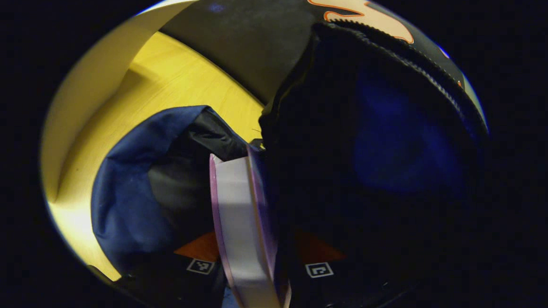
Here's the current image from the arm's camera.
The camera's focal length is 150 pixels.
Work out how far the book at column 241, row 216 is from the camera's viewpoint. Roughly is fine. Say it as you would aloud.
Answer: Eight centimetres
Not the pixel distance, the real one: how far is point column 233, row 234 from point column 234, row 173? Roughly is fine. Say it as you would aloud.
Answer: Four centimetres
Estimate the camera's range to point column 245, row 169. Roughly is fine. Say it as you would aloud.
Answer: Nine centimetres
